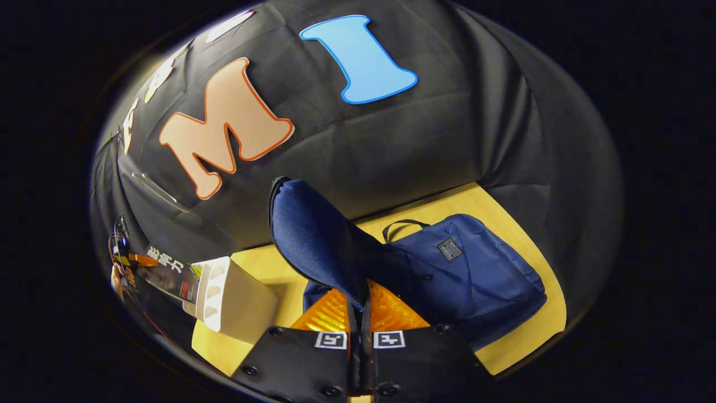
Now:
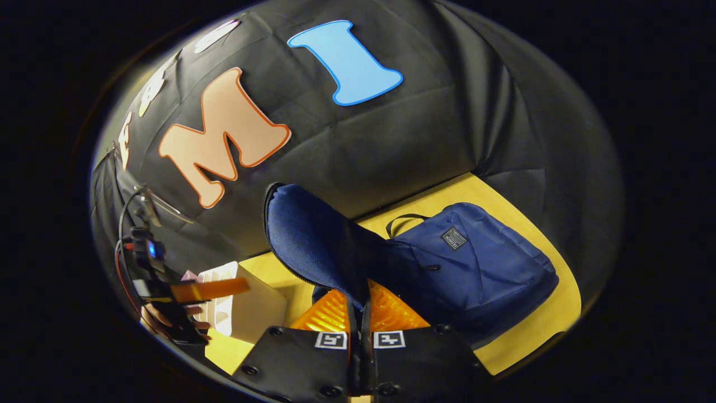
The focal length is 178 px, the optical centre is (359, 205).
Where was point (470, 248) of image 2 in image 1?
[464, 261]
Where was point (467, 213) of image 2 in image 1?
[466, 225]
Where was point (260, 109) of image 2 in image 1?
[265, 102]
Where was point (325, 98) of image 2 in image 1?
[334, 95]
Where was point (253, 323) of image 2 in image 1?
[243, 320]
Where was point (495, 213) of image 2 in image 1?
[496, 227]
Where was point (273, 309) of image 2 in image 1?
[264, 306]
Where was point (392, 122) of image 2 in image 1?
[402, 125]
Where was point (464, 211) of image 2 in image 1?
[463, 223]
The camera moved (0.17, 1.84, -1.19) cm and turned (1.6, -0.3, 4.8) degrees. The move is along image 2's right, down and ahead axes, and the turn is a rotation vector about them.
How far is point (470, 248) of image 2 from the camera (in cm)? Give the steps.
Same point in image 1: (464, 261)
Lens distortion: too large to triangulate
Estimated depth ≈ 25.5 cm
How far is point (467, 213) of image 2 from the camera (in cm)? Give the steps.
Same point in image 1: (466, 225)
Lens distortion: too large to triangulate
Estimated depth ≈ 29.6 cm
